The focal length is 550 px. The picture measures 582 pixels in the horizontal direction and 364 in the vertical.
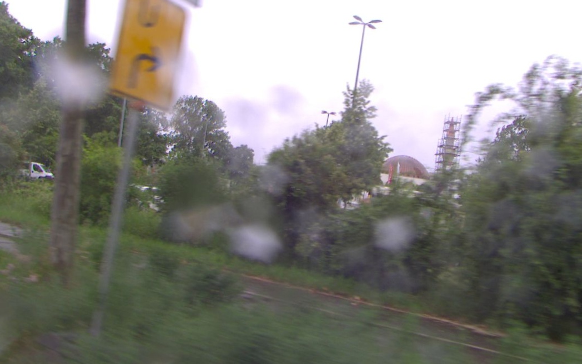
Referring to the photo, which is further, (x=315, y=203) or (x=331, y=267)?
(x=315, y=203)

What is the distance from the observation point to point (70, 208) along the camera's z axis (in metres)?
5.64

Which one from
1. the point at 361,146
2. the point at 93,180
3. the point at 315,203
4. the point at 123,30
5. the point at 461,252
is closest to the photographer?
the point at 123,30

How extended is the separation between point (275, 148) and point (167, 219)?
4569mm

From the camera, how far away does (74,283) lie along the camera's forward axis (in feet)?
17.8

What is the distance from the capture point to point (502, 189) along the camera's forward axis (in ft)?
28.0

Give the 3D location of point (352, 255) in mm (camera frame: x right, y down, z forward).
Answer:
(1264, 1449, 10988)

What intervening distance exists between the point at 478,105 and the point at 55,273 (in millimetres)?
5886

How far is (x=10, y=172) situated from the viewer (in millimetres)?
22955

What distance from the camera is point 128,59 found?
3.69 meters

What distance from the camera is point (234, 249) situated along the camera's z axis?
522 inches

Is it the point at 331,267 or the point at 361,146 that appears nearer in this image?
the point at 331,267

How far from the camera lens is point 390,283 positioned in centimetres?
1091

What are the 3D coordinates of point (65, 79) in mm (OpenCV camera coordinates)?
(-2212, -957, 5598)

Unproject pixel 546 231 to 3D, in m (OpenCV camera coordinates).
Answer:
(3.70, 0.68, 7.71)

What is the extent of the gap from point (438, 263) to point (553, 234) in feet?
9.92

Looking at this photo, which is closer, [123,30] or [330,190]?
[123,30]

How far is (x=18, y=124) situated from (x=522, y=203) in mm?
31411

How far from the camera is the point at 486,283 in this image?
901cm

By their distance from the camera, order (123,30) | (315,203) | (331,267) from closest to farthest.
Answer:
(123,30), (331,267), (315,203)

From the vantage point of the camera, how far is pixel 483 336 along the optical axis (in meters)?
8.28

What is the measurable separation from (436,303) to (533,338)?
5.63 ft

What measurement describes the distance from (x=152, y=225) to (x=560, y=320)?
11214mm
